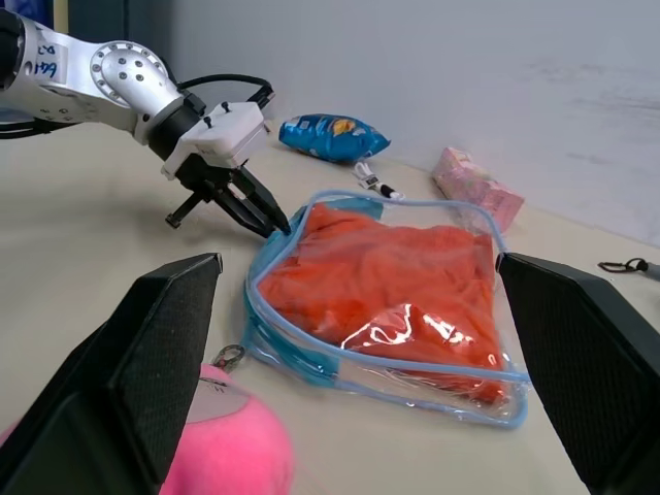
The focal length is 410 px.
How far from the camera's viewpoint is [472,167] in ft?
2.22

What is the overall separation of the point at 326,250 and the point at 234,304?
0.286 feet

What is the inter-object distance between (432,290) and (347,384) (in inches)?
4.15

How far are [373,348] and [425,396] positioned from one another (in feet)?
0.14

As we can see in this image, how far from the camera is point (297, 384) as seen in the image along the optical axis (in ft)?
0.79

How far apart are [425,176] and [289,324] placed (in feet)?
2.10

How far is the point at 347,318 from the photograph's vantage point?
264 millimetres

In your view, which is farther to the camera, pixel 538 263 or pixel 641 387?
pixel 538 263

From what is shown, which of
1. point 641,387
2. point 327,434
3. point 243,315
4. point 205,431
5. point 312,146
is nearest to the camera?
point 641,387

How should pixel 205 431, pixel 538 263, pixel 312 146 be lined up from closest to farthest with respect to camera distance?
pixel 538 263
pixel 205 431
pixel 312 146

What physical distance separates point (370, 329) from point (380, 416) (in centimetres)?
5.2

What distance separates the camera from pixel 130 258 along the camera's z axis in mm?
327

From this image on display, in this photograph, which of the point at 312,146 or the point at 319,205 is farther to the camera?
the point at 312,146

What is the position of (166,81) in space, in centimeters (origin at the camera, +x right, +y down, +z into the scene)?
(-13.3, -13.4, 33.3)

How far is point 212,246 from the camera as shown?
0.37 meters

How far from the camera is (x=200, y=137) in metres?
0.31

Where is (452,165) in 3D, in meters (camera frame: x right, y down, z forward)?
(0.214, -0.137, 0.703)

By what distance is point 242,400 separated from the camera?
15.7 centimetres

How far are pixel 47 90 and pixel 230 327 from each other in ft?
0.72

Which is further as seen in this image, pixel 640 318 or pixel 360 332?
pixel 360 332

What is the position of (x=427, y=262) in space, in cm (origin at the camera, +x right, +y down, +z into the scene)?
(8.4, 1.5, 34.3)

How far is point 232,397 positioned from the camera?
0.514 ft

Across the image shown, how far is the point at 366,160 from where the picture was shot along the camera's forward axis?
2.804 ft
